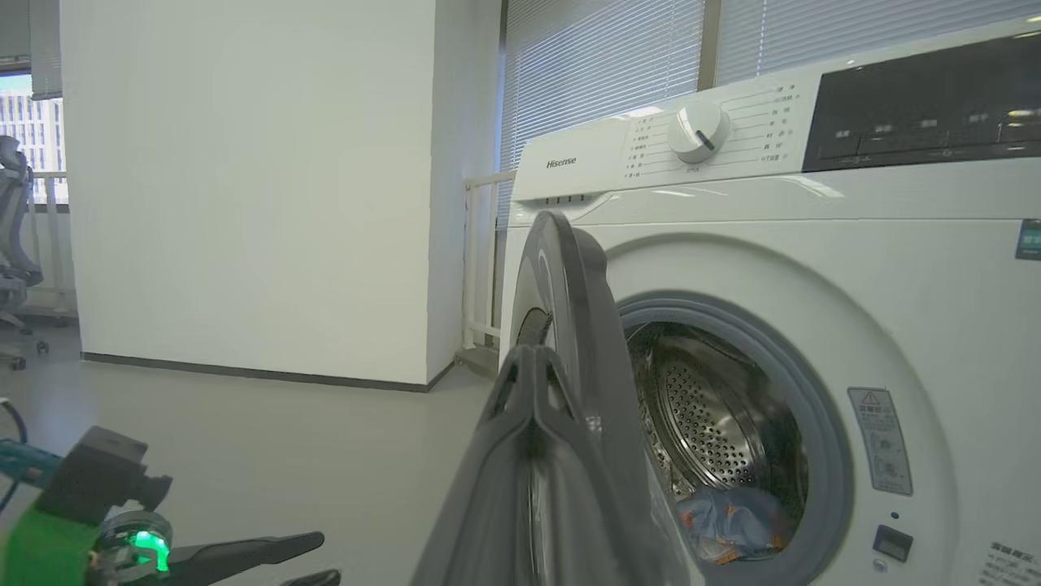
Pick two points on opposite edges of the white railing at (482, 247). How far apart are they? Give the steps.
Real size ≈ 88.3 cm
Endpoints: (473, 347), (490, 175)
Size in pixels = sqrt((490 - 473)^2 + (347 - 175)^2) = 173 px
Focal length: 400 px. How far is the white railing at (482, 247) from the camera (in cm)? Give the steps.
Depth = focal length * real size / size in pixels = 400 * 88.3 / 173 = 204.2 cm
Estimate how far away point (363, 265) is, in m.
1.704
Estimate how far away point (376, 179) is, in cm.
166.5
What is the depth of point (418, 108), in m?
1.626
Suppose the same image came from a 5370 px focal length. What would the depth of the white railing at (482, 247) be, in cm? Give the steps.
Depth = focal length * real size / size in pixels = 5370 * 88.3 / 173 = 2740.9 cm
